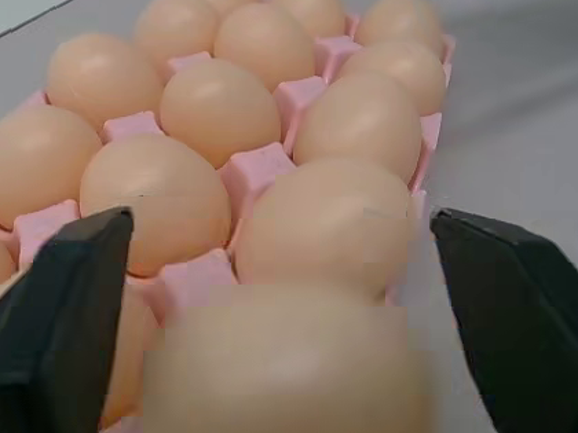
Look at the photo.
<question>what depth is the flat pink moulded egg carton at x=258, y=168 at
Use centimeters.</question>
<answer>16.0 cm</answer>
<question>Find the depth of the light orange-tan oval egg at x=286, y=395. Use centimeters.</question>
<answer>9.1 cm</answer>
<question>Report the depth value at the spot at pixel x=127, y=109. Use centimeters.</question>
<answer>17.7 cm</answer>
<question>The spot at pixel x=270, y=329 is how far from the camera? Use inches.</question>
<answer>3.9 in</answer>
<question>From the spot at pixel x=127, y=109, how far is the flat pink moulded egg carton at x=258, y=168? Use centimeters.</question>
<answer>5.3 cm</answer>
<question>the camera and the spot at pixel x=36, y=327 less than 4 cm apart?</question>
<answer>no</answer>
